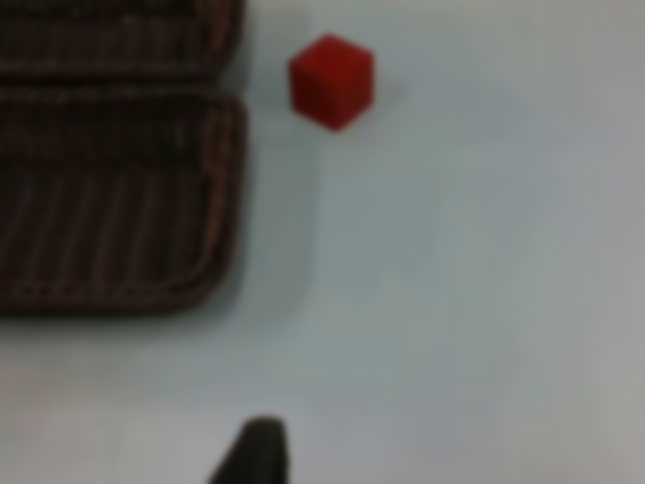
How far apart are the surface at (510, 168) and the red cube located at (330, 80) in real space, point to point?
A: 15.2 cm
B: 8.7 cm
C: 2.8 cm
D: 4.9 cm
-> A
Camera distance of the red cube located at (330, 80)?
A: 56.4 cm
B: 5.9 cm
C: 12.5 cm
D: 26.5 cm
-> A
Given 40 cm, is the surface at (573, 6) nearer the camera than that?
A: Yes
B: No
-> B
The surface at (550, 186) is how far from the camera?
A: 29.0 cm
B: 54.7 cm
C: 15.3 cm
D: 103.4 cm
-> B
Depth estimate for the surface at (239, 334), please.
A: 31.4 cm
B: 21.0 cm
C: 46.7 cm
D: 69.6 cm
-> C
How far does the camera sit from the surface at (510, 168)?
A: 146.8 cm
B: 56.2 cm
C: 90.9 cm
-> B
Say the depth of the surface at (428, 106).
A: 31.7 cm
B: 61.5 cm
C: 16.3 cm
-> B
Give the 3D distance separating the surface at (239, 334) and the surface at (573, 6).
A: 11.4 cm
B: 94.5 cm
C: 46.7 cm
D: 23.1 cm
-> C
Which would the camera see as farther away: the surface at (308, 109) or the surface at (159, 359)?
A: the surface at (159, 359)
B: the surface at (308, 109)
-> B
